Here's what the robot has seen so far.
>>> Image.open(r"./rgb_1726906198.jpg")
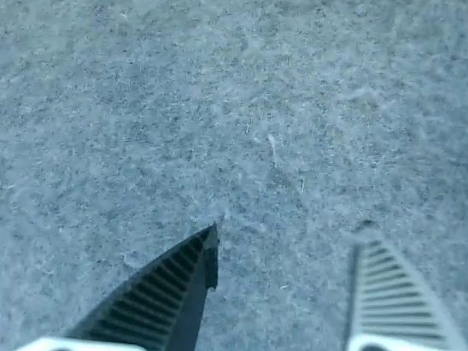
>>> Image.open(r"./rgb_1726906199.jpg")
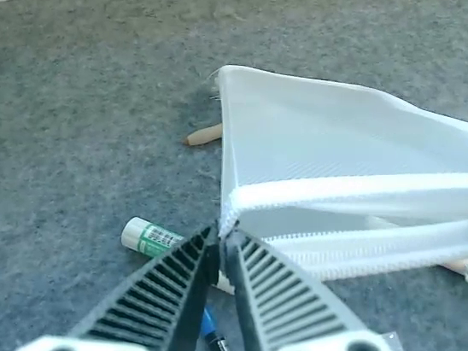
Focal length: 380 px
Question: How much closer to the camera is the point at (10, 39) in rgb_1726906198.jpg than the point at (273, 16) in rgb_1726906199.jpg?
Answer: 0.162 m

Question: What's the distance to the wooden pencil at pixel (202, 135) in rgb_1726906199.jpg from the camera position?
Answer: 0.301 m

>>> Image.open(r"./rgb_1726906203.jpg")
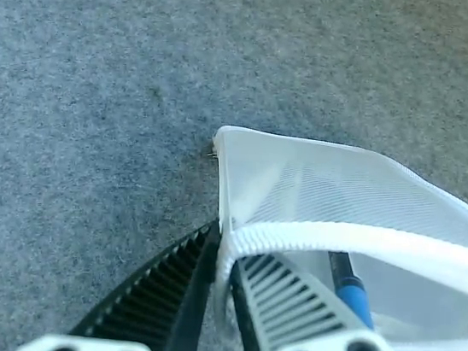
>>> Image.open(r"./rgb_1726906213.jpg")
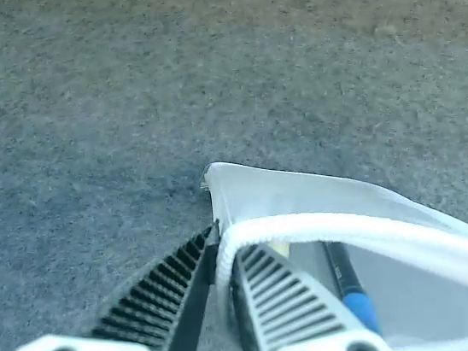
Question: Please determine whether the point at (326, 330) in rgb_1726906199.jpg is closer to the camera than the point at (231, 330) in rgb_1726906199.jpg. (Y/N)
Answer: Y

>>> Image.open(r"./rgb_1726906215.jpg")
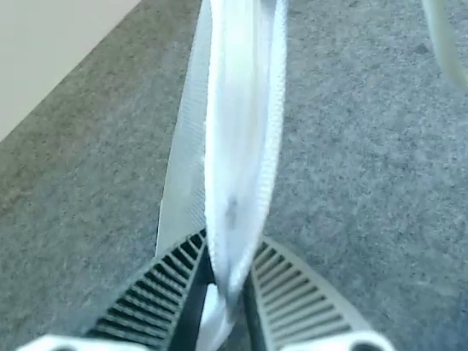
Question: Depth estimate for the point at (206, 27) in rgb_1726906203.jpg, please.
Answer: 0.340 m

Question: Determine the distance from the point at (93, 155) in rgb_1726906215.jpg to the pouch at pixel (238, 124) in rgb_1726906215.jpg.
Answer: 0.307 m

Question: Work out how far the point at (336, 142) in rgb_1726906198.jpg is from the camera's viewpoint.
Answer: 0.169 m

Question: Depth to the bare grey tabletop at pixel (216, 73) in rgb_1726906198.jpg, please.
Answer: 0.192 m

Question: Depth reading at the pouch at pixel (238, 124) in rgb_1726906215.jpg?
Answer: 0.100 m

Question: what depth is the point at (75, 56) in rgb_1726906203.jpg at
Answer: 0.308 m

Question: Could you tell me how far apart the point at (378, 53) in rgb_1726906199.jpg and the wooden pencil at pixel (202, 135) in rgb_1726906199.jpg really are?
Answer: 0.188 m

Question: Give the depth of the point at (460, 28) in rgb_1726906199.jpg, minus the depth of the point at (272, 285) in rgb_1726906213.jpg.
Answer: 0.278 m

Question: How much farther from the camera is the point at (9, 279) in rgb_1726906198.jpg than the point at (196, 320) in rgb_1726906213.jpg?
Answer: 0.084 m

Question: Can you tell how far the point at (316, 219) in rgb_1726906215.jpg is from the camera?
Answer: 0.268 m

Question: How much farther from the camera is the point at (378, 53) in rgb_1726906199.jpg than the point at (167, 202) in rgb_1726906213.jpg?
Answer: 0.058 m

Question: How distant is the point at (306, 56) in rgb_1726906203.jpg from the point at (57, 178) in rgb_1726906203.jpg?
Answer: 0.229 m

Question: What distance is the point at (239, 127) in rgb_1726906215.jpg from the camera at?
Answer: 0.100 m

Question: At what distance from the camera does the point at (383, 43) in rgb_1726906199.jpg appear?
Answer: 0.368 m

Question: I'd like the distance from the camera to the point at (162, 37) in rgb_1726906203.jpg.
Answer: 0.328 m

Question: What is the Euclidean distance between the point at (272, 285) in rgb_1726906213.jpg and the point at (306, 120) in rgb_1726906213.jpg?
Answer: 0.257 m

